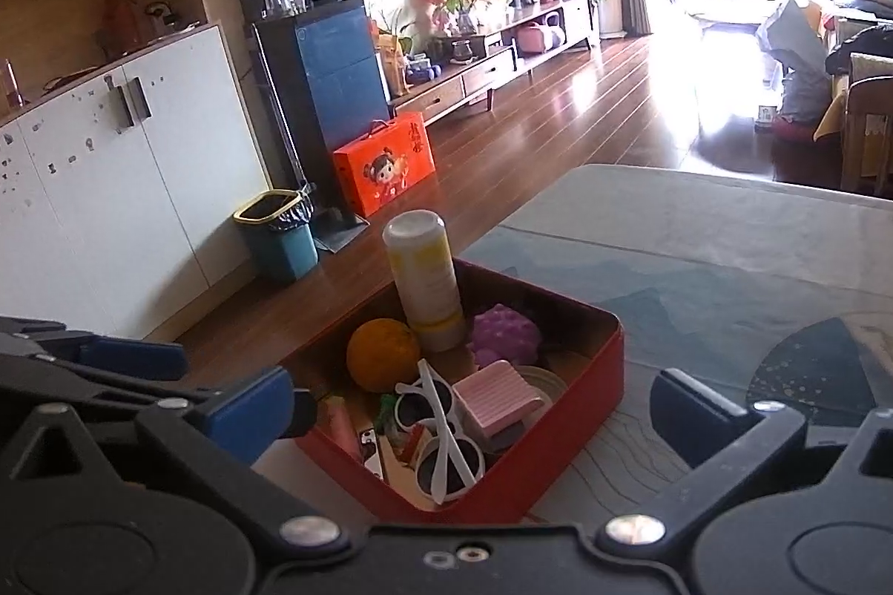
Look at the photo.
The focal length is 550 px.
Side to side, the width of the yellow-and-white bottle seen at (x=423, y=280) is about 0.044 m.
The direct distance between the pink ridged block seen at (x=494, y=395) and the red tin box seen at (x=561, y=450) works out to 0.054 m.
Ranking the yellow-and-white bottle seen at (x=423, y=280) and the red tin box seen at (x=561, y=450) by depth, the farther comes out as the yellow-and-white bottle.
